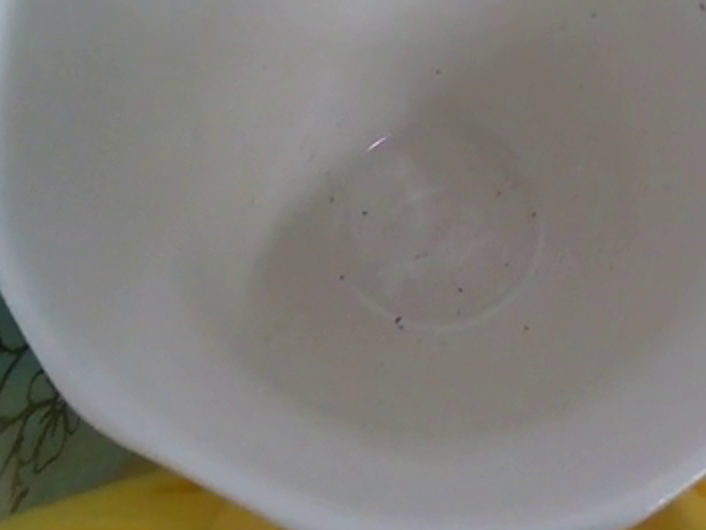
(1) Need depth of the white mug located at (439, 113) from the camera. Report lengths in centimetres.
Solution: 14 cm
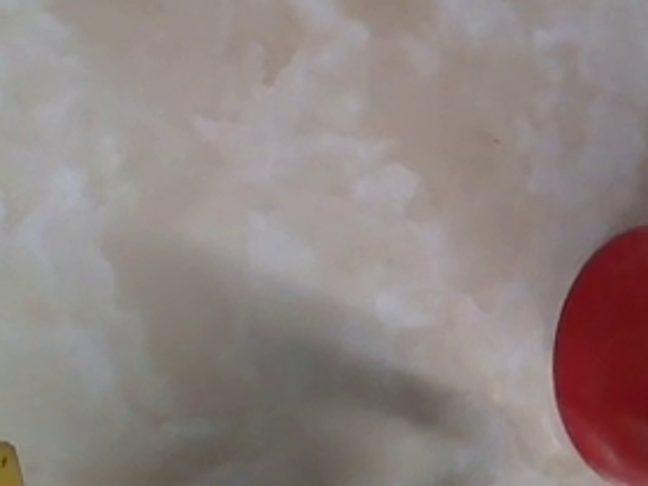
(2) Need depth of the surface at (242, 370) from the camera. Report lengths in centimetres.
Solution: 24 cm
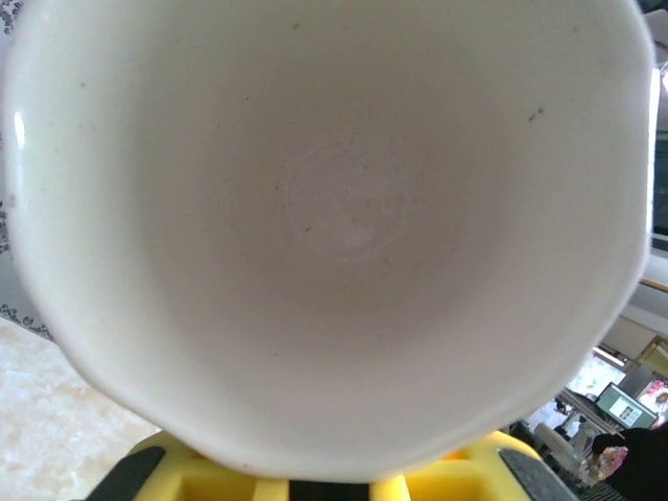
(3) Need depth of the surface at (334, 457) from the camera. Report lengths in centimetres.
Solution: 5 cm
